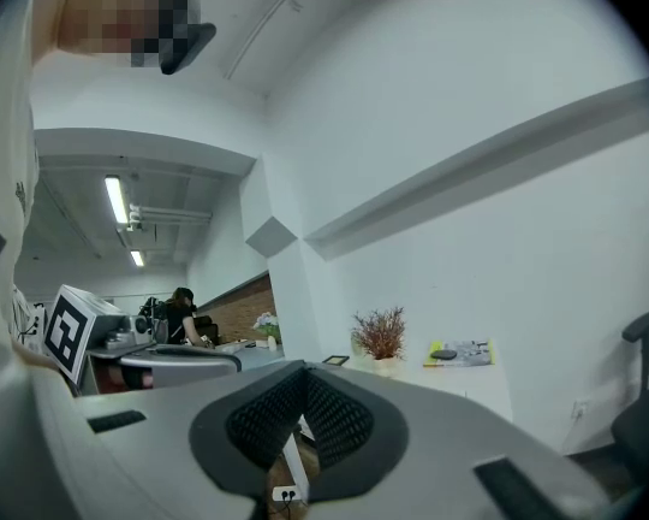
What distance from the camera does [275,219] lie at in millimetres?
996

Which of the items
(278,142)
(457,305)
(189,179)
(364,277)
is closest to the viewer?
(457,305)

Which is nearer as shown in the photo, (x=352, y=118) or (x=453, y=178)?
(x=453, y=178)

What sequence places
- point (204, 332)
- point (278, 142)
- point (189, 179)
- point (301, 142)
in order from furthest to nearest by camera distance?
point (204, 332) > point (189, 179) > point (278, 142) > point (301, 142)

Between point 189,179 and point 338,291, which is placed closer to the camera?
point 338,291

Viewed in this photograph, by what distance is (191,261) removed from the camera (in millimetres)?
3880

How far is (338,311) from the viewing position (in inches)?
42.54

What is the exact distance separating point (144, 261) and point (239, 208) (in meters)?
4.21

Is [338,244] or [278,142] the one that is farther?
[278,142]

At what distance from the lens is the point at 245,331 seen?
2035 millimetres

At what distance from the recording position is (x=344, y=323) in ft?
3.47

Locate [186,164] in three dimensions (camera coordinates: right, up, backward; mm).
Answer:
(-886, 653, -930)

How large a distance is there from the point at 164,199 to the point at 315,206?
300.7cm

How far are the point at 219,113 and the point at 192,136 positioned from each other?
376 millimetres

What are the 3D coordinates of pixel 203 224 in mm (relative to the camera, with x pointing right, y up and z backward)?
(-2064, 644, -2712)

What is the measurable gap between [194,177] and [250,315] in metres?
2.06

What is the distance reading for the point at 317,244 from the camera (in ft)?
3.76

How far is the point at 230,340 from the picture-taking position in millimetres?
2429

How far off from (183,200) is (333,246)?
296.7 cm

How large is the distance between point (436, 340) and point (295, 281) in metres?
0.81

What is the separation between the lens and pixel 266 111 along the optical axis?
1.39m

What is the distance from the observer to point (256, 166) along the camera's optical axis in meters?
1.14

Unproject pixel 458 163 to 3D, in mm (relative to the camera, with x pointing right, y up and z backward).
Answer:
(539, 386, -607)
